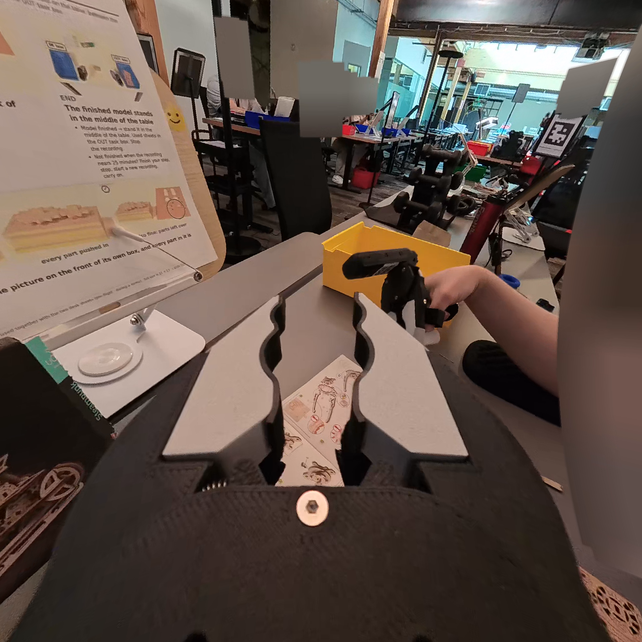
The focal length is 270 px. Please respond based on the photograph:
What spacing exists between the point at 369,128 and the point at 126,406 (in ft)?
16.546

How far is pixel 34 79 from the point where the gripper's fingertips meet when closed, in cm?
29.8

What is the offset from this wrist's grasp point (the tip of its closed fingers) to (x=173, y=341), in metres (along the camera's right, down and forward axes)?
(-0.234, 0.048, 0.277)

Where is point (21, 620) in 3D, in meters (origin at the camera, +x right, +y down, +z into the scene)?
(-0.046, 0.047, 0.042)

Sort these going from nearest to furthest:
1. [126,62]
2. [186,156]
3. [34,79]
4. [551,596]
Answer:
[551,596] < [34,79] < [126,62] < [186,156]

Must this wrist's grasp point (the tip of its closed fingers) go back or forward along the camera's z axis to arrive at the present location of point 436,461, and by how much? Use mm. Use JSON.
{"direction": "back", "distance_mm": 91}

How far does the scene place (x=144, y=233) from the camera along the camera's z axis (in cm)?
29.6

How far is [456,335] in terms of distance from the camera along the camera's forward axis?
547 millimetres

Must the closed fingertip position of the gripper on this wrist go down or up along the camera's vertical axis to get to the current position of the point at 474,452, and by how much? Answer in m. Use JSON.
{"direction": "down", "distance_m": 0.045}

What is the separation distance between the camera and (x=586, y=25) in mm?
3777

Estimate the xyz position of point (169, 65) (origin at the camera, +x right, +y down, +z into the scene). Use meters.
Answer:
(-2.108, -3.567, 3.753)

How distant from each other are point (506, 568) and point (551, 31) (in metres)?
7.095

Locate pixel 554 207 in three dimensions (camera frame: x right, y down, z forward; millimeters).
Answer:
(1728, -841, 1996)

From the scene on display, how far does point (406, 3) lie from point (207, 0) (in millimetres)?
3228

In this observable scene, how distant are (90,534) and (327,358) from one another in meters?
0.403

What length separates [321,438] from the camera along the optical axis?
33.8 cm

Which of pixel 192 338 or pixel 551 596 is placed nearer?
pixel 551 596

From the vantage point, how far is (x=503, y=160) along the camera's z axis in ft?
10.219

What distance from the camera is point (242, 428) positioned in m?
0.069

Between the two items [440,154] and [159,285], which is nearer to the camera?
[159,285]

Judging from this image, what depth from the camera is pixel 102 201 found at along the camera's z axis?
0.860 feet

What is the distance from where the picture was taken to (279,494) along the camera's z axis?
5.2cm

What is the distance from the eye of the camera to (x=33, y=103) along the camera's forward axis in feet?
0.711

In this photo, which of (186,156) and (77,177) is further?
(186,156)

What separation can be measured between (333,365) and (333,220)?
9.791 ft

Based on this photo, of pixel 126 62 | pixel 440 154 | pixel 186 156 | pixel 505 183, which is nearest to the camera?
pixel 126 62
